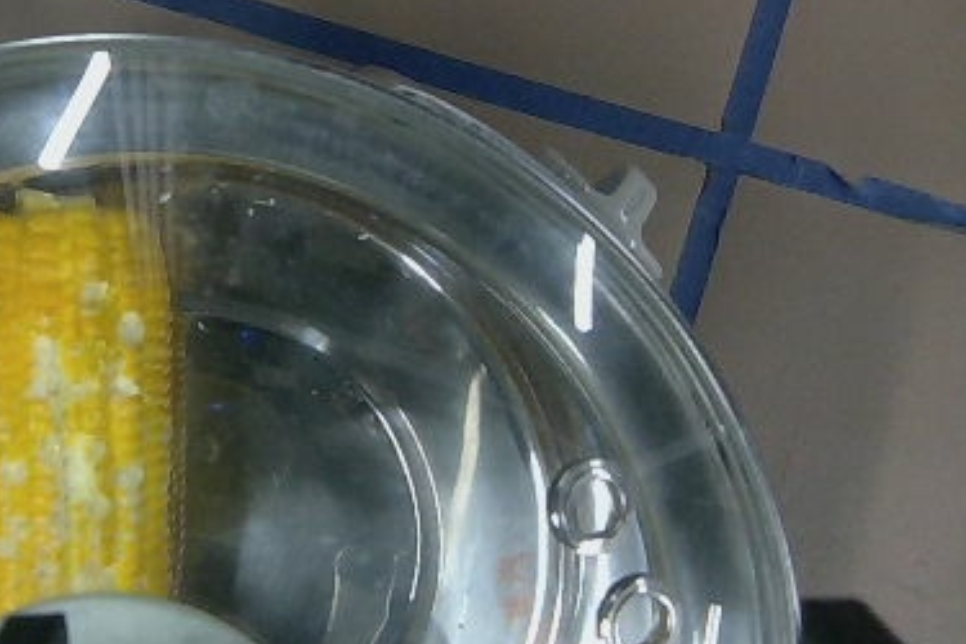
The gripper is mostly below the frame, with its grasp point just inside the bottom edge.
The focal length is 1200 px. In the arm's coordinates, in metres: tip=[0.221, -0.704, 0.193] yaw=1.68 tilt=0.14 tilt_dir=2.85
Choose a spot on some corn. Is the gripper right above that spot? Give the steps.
Corn: at (55, 307)
Spot straight below the gripper: (354, 435)
Gap right in the picture ≈ -0.061 m
Gap up in the picture ≈ 0.040 m
Picture right, in the arm's axes = (cos(yaw), sin(yaw)) = (cos(1.68), sin(1.68)) = (-0.109, 0.994)
Picture up, in the arm's axes = (-sin(yaw), cos(yaw)) = (-0.994, -0.109)
Move = gap right · picture right + gap up · picture up = -0.061 · (-0.109, 0.994) + 0.040 · (-0.994, -0.109) = (-0.033, -0.065) m
Target = tip + move = (0.221, -0.704) + (-0.033, -0.065) = (0.188, -0.769) m
Distance to move = √((-0.033)² + (-0.065)²) = 0.073 m
Lined up (within 0.02 m)? 0.073 ≥ 0.02, so no
